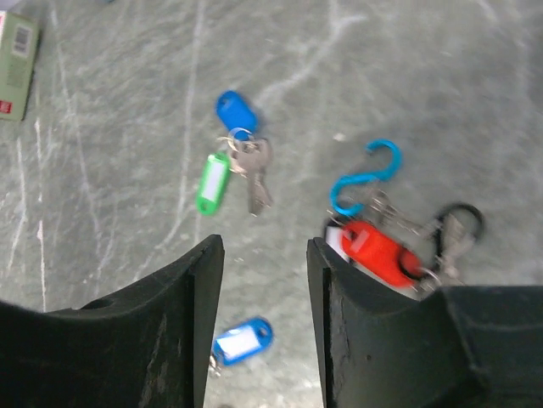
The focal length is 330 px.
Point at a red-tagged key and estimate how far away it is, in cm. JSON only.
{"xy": [379, 250], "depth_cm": 19.1}
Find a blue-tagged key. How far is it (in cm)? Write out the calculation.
Location: (236, 111)
Edge pixels: (224, 124), (248, 105)
Size in the image = sqrt((248 - 224)^2 + (124 - 105)^2) = 31 px
Real size ≈ 2.3 cm
Distance from the camera = focal length * real size / size in the image = 330 * 2.3 / 31 = 24.5 cm
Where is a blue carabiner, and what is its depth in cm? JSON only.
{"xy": [366, 176], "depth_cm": 19.8}
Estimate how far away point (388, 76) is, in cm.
20.3
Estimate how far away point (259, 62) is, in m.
0.245
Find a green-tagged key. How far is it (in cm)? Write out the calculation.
Location: (212, 182)
Edge pixels: (202, 214), (223, 153)
Size in the image = sqrt((223 - 202)^2 + (214 - 153)^2) = 65 px
Real size ≈ 4.9 cm
Distance from the camera = focal length * real size / size in the image = 330 * 4.9 / 65 = 24.9 cm
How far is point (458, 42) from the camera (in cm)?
18.6
